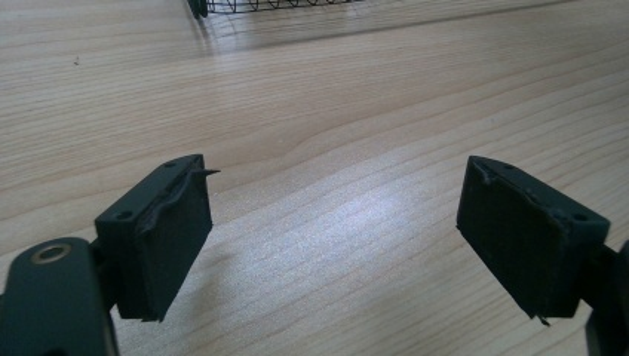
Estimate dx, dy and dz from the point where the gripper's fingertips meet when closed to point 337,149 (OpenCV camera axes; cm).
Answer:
(0.1, -1.6, 4.4)

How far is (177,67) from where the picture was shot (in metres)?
0.169

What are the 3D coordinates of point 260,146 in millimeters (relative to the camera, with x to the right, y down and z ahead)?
(-25, -15, 150)

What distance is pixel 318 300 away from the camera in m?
0.117

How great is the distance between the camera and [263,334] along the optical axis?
109 mm

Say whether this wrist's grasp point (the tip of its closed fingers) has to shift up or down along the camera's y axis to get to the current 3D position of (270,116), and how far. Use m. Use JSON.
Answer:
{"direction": "up", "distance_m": 0.033}

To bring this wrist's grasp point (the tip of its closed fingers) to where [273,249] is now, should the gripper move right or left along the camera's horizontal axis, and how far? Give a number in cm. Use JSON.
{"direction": "left", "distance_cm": 2.6}

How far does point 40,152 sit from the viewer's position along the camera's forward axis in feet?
0.436

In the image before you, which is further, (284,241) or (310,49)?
(310,49)

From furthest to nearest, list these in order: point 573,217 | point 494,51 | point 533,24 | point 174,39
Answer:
1. point 533,24
2. point 494,51
3. point 174,39
4. point 573,217

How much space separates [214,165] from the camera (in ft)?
0.463

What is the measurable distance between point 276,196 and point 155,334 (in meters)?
0.065

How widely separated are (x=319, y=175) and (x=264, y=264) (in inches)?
1.84

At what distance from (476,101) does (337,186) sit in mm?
108

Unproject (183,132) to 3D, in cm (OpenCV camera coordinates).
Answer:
(-6.0, -2.1, 14.8)

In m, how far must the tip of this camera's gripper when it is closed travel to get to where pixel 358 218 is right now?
0.031

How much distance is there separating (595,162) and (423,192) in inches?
4.29

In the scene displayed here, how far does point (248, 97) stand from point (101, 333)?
0.437 feet

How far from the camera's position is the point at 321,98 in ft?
0.562

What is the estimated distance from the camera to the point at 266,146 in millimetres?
150

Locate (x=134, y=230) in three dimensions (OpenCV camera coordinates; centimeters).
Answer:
(-3.7, 1.1, 6.5)

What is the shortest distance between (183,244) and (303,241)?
0.054 m

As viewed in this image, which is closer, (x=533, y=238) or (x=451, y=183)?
(x=533, y=238)

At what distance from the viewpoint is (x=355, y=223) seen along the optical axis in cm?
13.6

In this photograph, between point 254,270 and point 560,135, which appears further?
point 560,135

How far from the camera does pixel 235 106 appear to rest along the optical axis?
0.527ft

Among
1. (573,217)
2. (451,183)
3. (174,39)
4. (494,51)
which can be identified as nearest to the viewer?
(573,217)
